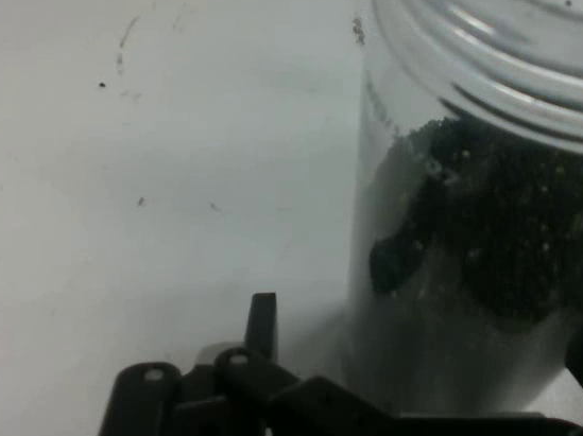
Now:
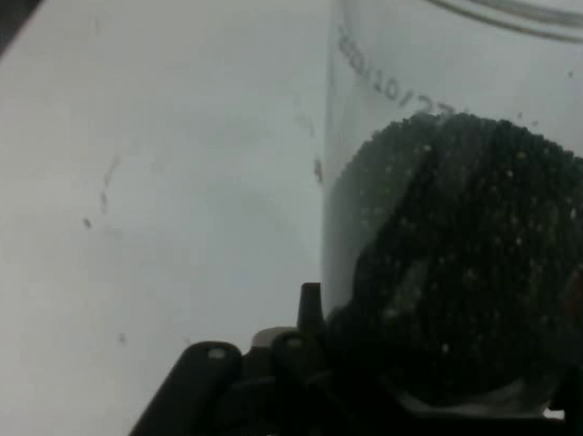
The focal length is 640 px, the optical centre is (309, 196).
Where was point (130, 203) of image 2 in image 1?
[148, 65]
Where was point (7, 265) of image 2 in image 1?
[17, 128]
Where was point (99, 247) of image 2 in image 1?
[115, 111]
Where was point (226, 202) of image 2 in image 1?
[254, 64]
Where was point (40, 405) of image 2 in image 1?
[55, 271]
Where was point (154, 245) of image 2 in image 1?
[175, 109]
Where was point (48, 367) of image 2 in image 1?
[62, 232]
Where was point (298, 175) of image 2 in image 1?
[335, 36]
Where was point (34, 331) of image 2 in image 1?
[47, 195]
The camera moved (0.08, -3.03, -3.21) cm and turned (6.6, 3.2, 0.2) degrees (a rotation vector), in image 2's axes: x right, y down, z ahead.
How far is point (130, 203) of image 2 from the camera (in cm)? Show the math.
Same point in image 1: (148, 65)
Lens distortion: small
Corrected for the turn = (148, 65) rotated by (-6.6, -3.2, -0.2) degrees = (112, 140)
Disparity in y = 140 − 203 = -63 px
Pixels from centre = 140 − 196 = -56 px
Depth = (focal length × move down − pixels from centre × move ahead) ÷ disparity = (640 × (-3.03) − (-56) × (-3.21)) ÷ (-63) = (-1939.2 − 179.76) ÷ (-63) = -2118.96 ÷ (-63) = 33.6 cm
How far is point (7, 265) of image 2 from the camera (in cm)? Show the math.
Same point in image 1: (17, 128)
Lens distortion: small
Corrected for the turn = (17, 128) rotated by (-6.6, -3.2, -0.2) degrees = (-26, 202)
Disparity in y = 202 − 265 = -63 px
Pixels from centre = 202 − 196 = 6 px
Depth = (focal length × move down − pixels from centre × move ahead) ÷ disparity = (640 × (-3.03) − 6 × (-3.21)) ÷ (-63) = (-1939.2 − (-19.26)) ÷ (-63) = -1919.94 ÷ (-63) = 30.5 cm
